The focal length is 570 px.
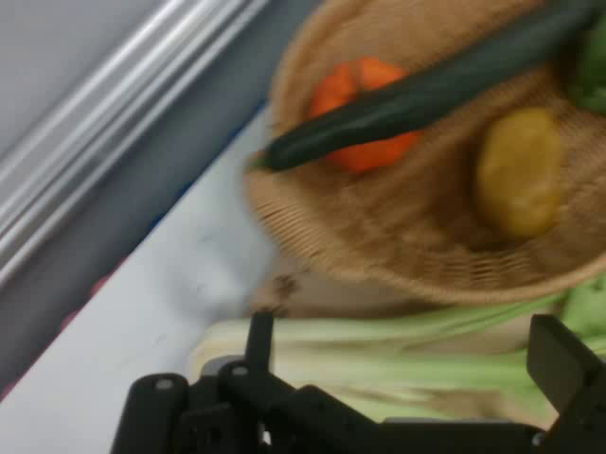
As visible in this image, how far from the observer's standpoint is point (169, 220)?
1.451 ft

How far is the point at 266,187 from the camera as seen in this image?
0.368 metres

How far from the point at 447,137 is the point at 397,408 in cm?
20.0

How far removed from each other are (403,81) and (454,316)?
0.524 feet

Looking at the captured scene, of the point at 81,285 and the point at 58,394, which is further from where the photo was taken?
the point at 81,285

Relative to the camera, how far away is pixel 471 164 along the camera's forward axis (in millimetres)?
424

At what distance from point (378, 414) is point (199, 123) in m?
0.272

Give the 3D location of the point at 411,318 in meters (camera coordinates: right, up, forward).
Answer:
(0.073, -0.062, 0.388)

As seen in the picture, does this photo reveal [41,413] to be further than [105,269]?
No

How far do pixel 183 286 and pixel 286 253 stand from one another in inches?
3.14

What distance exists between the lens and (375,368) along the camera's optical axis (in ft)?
1.244

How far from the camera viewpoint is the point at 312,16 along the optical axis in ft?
1.382

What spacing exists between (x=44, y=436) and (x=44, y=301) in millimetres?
111

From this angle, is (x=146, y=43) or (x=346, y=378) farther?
(x=146, y=43)

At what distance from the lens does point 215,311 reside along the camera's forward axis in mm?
414

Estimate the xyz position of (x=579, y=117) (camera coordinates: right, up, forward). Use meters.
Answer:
(0.202, 0.080, 0.423)

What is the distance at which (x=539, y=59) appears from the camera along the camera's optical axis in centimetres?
41.8

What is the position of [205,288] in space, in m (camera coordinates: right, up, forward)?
(-0.072, -0.046, 0.420)

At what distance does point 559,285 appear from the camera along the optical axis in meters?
0.344

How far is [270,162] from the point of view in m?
0.355

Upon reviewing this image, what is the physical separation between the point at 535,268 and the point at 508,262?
0.058ft
